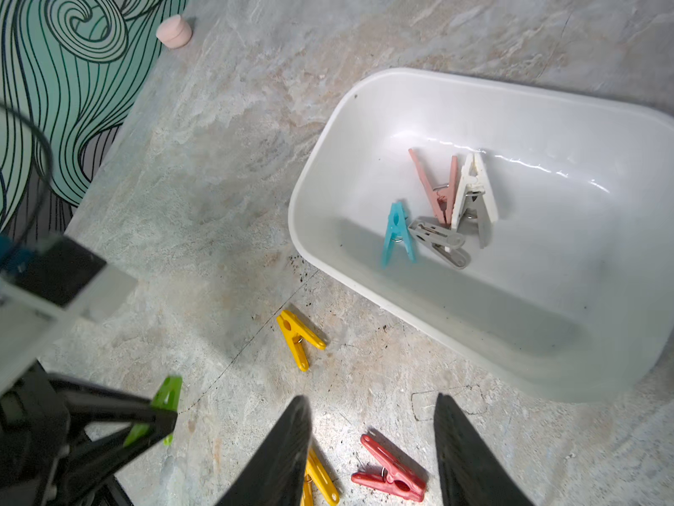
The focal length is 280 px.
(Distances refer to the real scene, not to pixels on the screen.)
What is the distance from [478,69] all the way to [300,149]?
0.202 metres

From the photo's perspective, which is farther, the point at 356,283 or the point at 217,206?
the point at 217,206

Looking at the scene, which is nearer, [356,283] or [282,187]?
[356,283]

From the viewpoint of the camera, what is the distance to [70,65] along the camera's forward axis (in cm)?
50.4

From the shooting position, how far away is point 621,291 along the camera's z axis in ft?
0.549

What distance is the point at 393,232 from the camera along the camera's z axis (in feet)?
0.828

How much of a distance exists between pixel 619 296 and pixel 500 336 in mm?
78

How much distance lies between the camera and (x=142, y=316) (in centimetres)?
38.1

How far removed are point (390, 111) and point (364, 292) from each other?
0.169m

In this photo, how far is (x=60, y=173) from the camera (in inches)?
21.27

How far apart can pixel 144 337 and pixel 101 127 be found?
1.324ft

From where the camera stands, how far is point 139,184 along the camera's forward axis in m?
0.460

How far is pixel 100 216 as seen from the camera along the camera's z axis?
1.586 ft

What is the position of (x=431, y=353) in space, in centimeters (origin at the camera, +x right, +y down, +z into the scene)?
(7.7, 7.5, 22.3)

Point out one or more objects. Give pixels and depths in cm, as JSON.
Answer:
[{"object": "red clothespin", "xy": [391, 475], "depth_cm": 20.7}]

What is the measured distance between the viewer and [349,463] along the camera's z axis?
0.758ft

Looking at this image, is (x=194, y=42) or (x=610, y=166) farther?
(x=194, y=42)

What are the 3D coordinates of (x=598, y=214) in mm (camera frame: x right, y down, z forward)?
(193, -26, 191)
